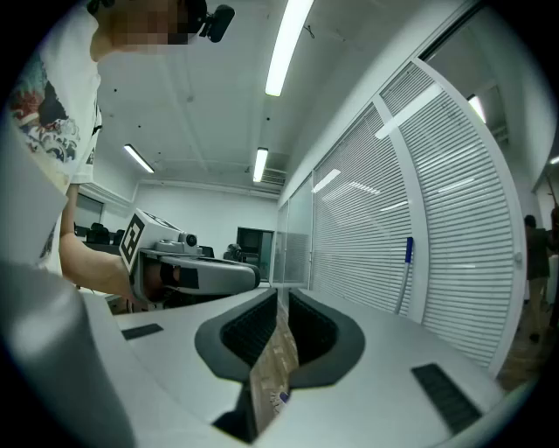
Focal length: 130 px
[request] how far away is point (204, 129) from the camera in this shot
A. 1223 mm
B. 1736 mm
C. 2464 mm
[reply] C.
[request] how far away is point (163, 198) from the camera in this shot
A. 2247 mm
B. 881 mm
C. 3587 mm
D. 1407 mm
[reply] C.
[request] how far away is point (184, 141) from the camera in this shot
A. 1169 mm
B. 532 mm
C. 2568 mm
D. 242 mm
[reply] C.
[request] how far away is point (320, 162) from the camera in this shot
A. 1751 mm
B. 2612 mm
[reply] A.
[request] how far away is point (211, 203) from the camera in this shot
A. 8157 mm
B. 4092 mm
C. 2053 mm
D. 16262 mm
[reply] B.
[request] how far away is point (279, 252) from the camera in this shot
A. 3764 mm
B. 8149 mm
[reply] A.
